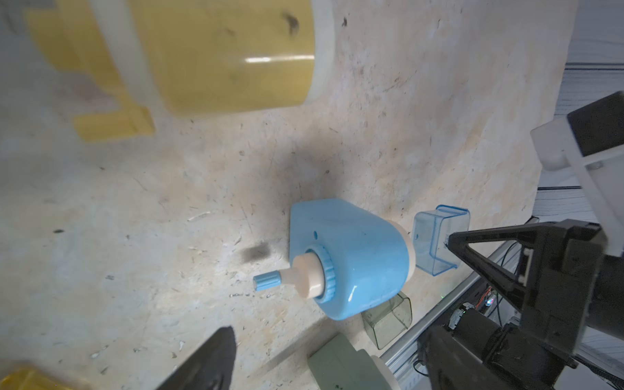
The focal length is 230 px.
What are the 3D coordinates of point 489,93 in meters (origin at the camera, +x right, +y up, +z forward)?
(0.225, 0.120, 0.286)

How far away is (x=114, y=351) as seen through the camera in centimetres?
15.3

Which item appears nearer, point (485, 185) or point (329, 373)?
point (329, 373)

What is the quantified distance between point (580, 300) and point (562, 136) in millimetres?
90

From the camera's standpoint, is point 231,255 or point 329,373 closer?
point 231,255

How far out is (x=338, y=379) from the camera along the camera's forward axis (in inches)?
8.68

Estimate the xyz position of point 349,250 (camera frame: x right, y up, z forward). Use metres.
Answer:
(0.022, -0.031, 0.135)

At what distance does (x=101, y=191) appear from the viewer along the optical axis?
128mm

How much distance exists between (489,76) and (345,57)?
21.9cm

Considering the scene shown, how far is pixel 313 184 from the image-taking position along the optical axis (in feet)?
0.63

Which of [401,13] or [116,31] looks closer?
[116,31]

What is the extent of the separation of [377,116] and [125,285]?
22.0 cm

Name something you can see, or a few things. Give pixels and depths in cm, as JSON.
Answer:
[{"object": "blue sharpener", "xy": [357, 260], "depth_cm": 13.4}, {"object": "yellow sharpener", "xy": [218, 49], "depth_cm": 6.9}]

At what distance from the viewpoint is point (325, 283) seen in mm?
135

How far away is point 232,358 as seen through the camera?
9.1cm

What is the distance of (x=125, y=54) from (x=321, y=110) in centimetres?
13.0

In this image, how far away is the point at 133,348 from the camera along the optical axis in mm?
158

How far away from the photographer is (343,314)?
13.9 cm
